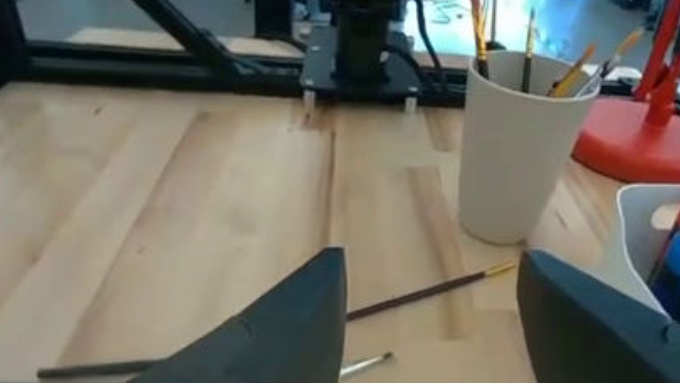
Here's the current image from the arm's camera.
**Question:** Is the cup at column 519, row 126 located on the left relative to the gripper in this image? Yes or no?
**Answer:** no

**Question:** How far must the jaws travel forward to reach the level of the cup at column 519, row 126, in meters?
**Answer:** 0.237 m

